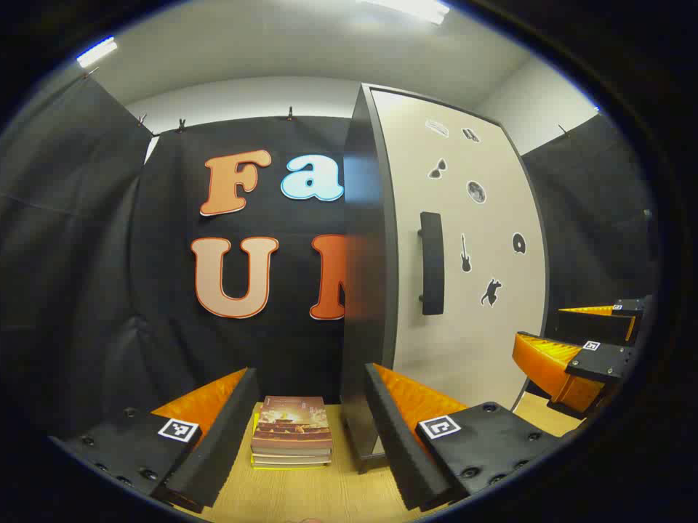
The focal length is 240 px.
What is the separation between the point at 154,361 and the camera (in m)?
0.593

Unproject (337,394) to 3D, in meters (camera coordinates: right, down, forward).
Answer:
(-0.022, 0.571, 0.754)

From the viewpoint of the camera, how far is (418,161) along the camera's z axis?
1.147ft

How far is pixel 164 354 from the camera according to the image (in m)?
0.624

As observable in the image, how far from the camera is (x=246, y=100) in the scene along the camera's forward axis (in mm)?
880

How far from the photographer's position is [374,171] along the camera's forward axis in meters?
0.372

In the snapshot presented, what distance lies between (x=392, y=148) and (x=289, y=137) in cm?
74.8

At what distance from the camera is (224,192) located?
767 millimetres

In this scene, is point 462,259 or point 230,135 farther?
point 230,135

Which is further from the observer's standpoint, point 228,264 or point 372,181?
point 228,264

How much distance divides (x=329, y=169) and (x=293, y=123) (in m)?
0.363

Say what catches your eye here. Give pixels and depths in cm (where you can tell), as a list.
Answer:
- cabinet door (469, 290): 33.9 cm
- table (309, 494)

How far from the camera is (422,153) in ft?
1.163

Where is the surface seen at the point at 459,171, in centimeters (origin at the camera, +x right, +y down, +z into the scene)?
(20.9, -18.4, 36.4)

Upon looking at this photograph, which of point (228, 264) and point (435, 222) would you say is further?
point (228, 264)

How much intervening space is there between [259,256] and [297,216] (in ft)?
0.699

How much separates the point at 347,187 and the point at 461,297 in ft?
1.523

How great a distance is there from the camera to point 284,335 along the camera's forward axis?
745mm
